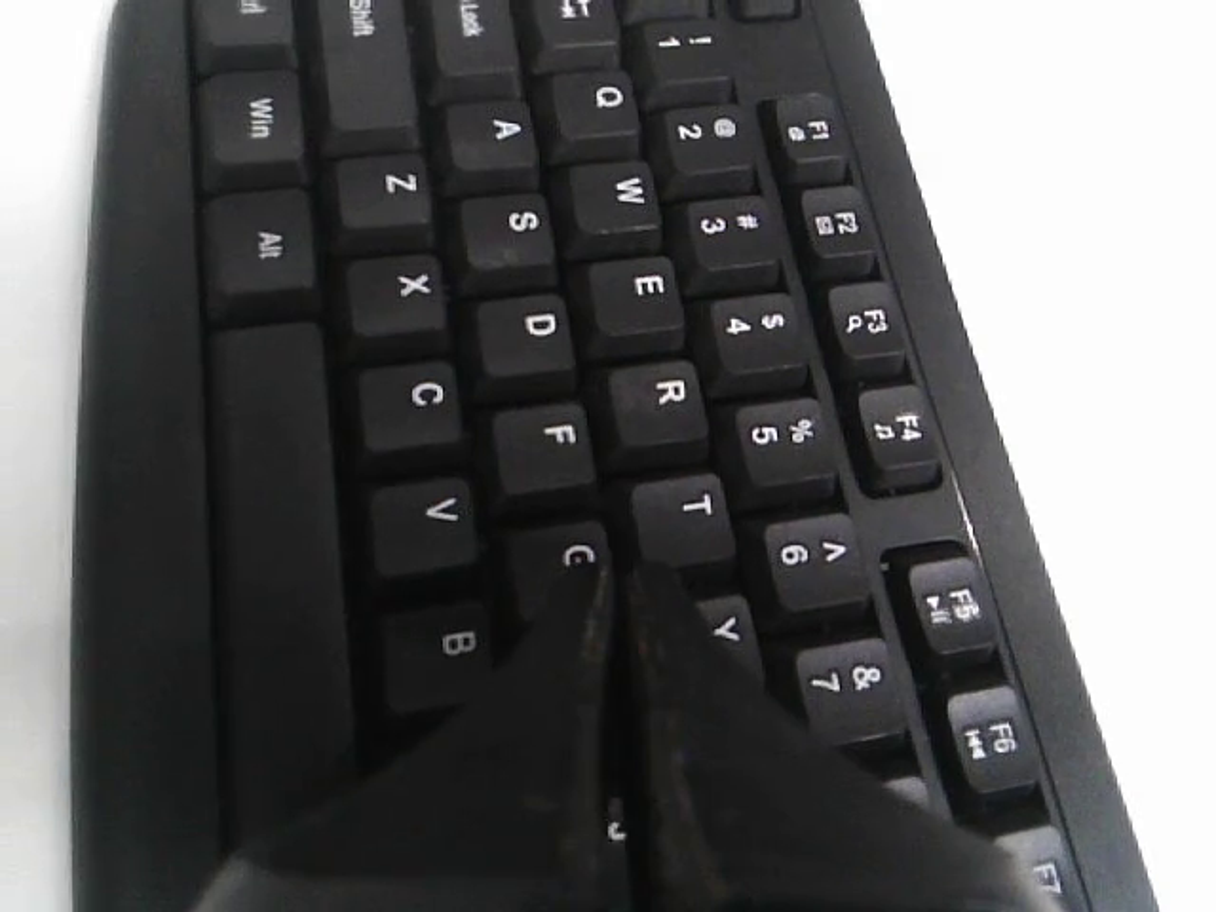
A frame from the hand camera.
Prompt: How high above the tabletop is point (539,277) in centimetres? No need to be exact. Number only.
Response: 2

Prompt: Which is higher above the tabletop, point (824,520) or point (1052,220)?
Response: point (824,520)

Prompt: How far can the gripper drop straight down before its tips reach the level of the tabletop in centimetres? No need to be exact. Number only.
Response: 3

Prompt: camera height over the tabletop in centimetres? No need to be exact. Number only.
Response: 16

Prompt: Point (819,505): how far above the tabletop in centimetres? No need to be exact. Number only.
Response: 2

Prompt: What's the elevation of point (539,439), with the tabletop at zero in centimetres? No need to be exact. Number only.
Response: 2

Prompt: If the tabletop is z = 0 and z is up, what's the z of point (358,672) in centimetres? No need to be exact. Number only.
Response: 2

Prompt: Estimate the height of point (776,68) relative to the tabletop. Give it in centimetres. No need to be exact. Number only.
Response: 2

